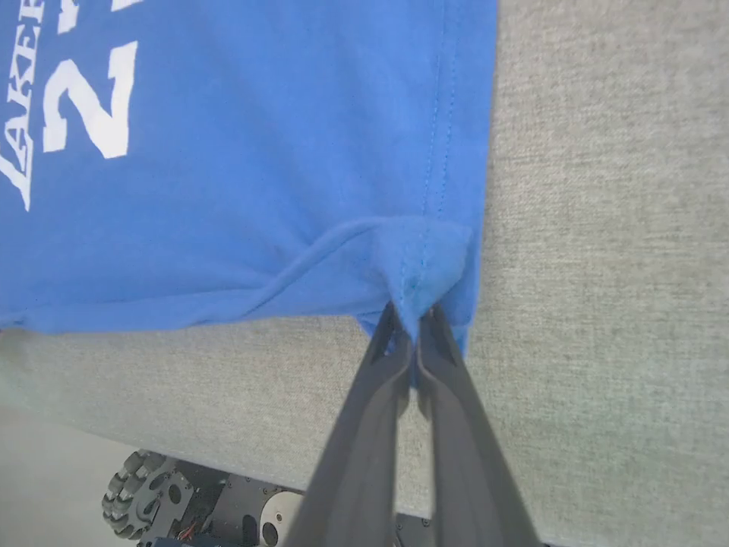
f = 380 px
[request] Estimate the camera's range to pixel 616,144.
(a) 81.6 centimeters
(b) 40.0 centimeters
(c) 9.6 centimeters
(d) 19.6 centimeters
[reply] c
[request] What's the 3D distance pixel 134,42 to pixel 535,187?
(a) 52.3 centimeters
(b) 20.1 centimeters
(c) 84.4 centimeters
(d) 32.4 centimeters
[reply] b
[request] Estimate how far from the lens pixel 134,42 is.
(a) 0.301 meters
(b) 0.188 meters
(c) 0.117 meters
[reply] b
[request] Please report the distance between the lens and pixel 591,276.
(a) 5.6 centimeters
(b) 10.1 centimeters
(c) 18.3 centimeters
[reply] b
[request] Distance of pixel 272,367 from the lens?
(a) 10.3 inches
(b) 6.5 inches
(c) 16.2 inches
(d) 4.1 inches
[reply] b
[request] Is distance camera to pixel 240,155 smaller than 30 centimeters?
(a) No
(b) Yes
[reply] b
